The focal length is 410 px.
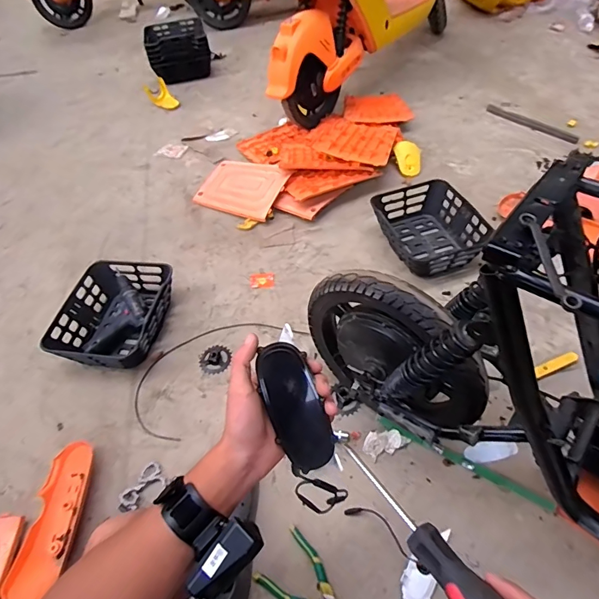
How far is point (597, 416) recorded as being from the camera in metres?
0.619

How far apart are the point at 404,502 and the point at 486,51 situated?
2.340m

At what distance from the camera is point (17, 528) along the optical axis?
2.851 feet

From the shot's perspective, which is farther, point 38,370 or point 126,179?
point 126,179

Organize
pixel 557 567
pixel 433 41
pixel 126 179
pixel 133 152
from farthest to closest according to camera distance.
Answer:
pixel 433 41 > pixel 133 152 > pixel 126 179 > pixel 557 567

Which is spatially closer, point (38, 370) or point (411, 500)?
point (411, 500)

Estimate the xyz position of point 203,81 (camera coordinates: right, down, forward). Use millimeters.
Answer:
(-515, -1171, 2221)

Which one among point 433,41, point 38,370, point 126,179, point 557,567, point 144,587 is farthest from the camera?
point 433,41

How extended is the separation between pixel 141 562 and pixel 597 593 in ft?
2.656

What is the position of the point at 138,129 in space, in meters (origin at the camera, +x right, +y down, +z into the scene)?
(-0.772, -0.814, 1.973)

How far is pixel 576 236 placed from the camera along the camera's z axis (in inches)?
21.26

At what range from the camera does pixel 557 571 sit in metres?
0.755

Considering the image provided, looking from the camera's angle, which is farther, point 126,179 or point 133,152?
point 133,152

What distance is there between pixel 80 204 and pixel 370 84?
4.728ft

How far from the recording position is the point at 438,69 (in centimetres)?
208.4

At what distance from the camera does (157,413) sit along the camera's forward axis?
3.368 feet

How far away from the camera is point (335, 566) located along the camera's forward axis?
79.0 centimetres

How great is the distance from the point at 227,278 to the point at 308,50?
3.006 feet

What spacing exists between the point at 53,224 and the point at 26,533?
1.048 metres

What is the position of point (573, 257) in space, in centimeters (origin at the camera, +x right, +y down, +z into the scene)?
(37.2, -5.7, 56.0)

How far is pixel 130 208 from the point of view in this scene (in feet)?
5.143

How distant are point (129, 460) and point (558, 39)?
9.202ft

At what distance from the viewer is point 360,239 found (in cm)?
135.3
